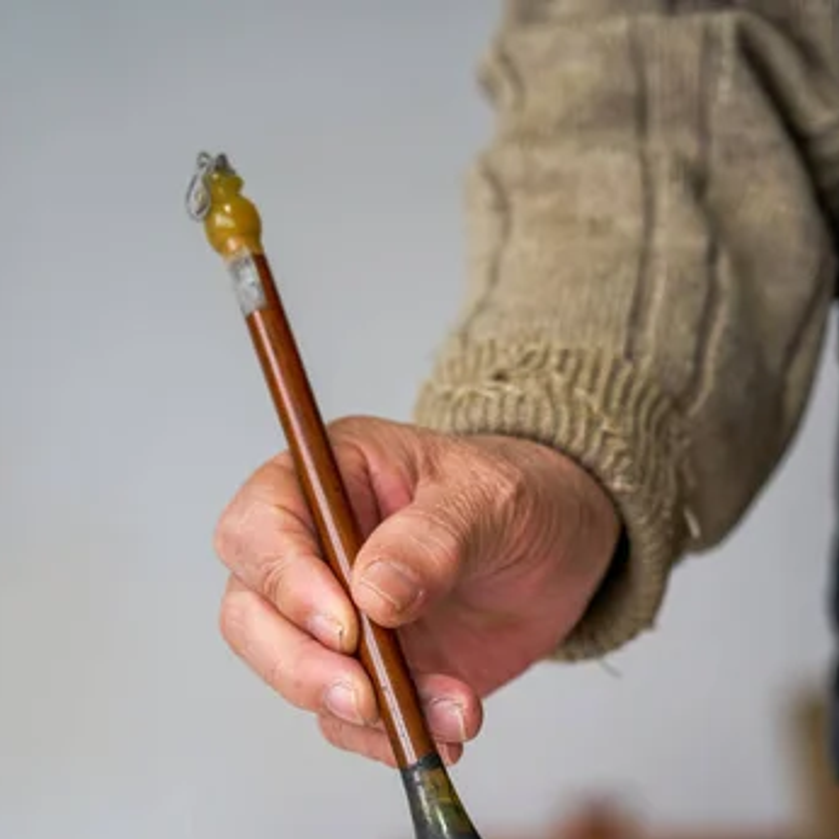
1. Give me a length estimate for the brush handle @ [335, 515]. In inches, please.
6.1 inches
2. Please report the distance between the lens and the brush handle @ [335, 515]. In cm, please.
86.0 centimeters
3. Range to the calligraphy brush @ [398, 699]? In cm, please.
83.5 centimeters
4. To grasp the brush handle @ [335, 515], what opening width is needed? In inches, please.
0.4 inches
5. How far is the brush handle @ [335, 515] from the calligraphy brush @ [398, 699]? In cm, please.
6.2 centimeters
